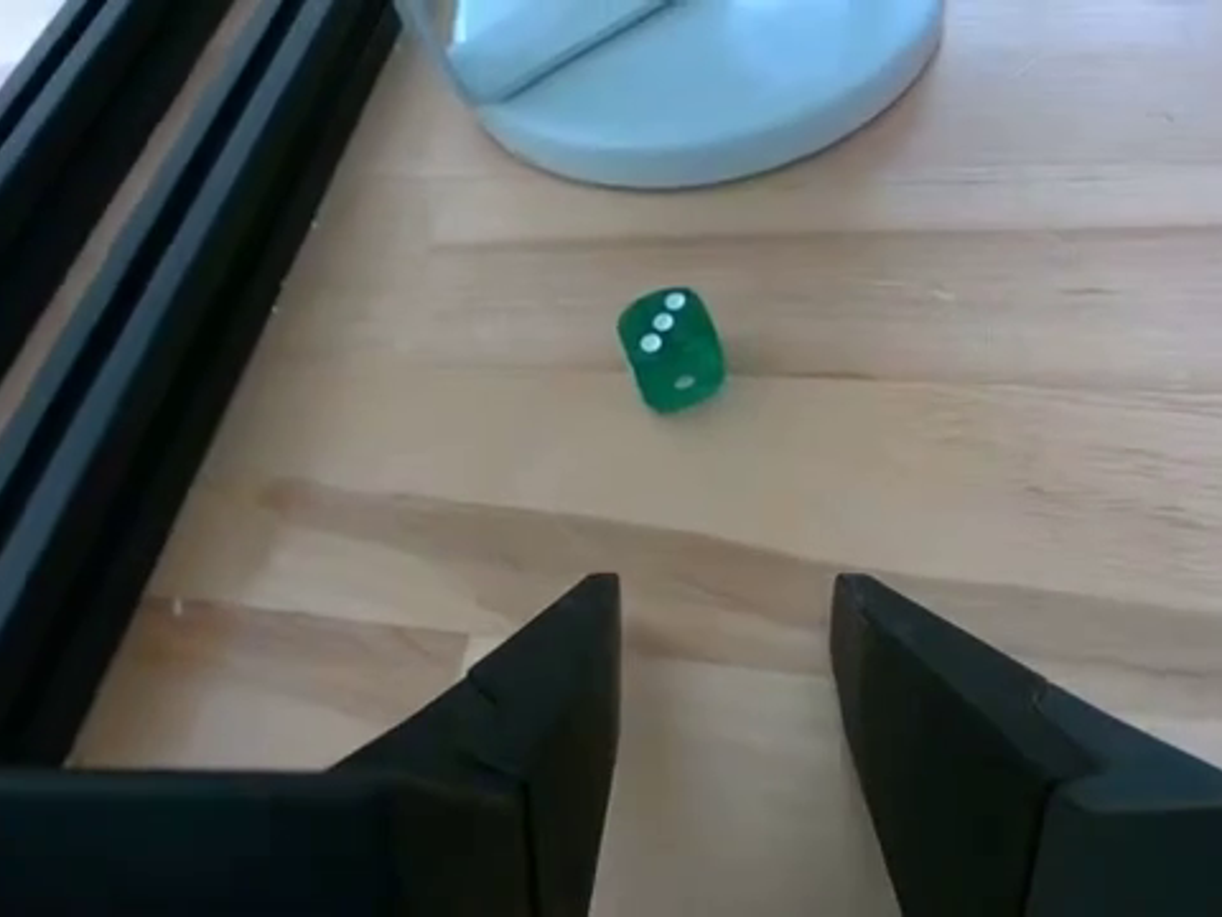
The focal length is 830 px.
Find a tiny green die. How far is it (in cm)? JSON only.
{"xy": [668, 329], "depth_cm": 12.2}
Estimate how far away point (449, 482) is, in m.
0.130
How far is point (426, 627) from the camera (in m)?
0.121
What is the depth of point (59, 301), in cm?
16.1
